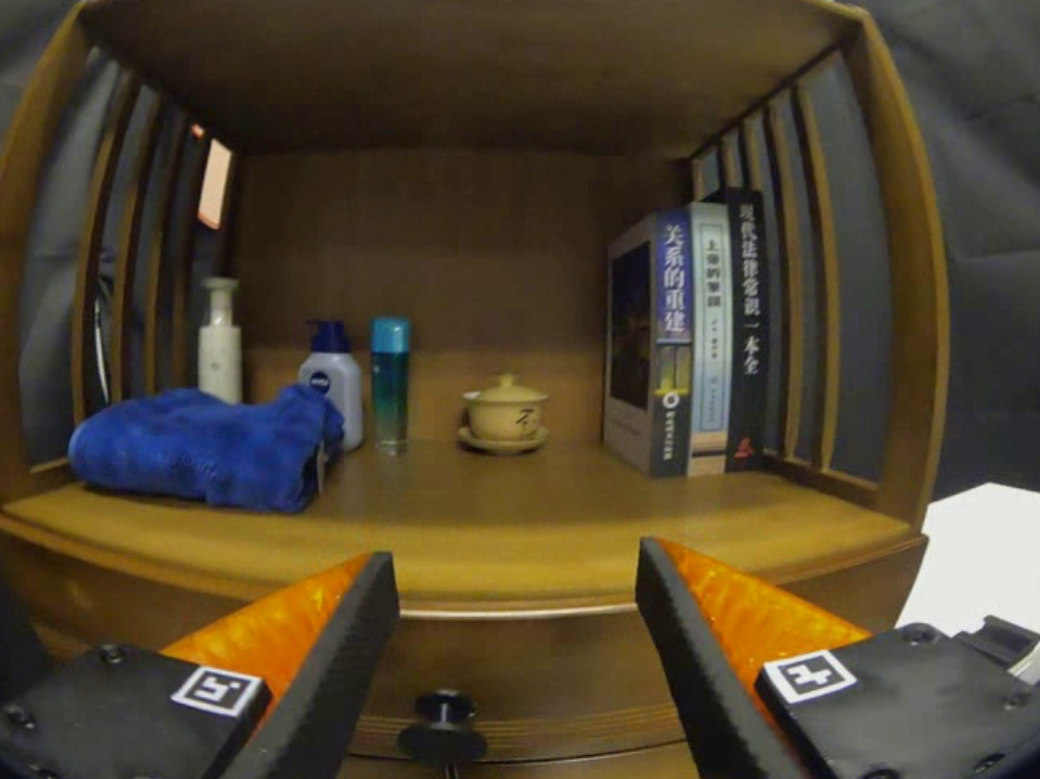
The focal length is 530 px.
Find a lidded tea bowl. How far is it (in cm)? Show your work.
Pixel: (505, 410)
Edge pixels: (462, 415), (542, 415)
Size in the image = 542 - 462 = 80 px
Actual size ≈ 7.6 cm
Depth = focal length × actual size / size in the image = 530 × 7.6 / 80 = 50.4 cm
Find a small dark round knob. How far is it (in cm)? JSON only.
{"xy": [442, 713], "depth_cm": 19.3}
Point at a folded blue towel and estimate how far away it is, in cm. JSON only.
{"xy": [206, 447], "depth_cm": 26.9}
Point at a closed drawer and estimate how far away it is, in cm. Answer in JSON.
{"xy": [515, 677], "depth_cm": 20.0}
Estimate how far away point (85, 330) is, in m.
0.284
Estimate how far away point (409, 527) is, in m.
0.290
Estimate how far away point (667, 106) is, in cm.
43.7
